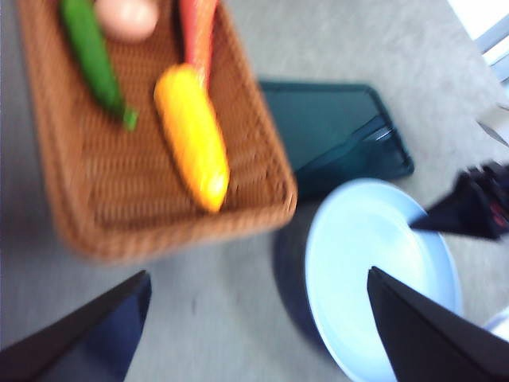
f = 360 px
Q: Which direction, right or left, in the image should the yellow-orange corn be carried to place it onto the green pepper at [91, 56]?
A: Left.
Q: From the camera's view, which side of the green pepper at [91, 56] should I push, right or left, to slide it away from the yellow-orange corn?
A: Right.
Q: After a horizontal flip of this frame, like a selfie preview, where would the pinkish egg-like ball appear: right or left?
A: Right.
Q: To hold on to the pinkish egg-like ball with a single half-width crop, which side should I cut away, right or left?
A: Right.
Q: Suppose two grippers wait at opposite side edges of the image. Which one, right or left, has the longer reach to the brown wicker basket at [168, 231]?
A: Right.
